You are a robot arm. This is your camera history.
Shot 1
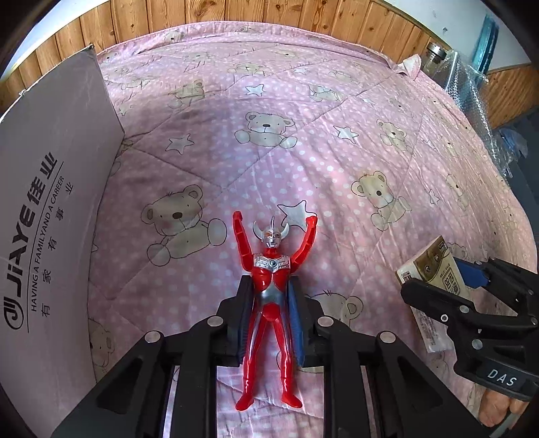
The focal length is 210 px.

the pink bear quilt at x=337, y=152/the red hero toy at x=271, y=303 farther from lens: the pink bear quilt
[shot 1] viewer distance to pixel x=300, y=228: 0.15 m
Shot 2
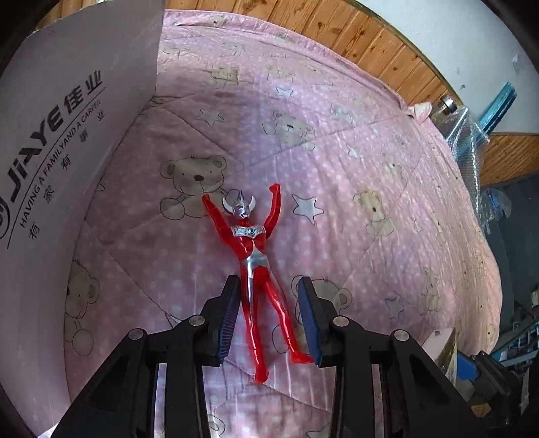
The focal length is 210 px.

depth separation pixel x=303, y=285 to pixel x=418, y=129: 0.38 m
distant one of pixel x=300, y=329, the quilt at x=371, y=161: the quilt at x=371, y=161
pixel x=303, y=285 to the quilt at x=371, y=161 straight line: 0.22 m
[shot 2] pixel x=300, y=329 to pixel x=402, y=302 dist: 0.12 m
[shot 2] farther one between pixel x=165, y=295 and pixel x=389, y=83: pixel x=389, y=83
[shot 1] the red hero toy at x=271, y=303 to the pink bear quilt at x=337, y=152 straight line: 0.16 m
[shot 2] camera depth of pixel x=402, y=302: 0.17 m
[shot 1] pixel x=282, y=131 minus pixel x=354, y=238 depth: 0.04 m
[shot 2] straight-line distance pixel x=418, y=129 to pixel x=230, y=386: 0.76 m
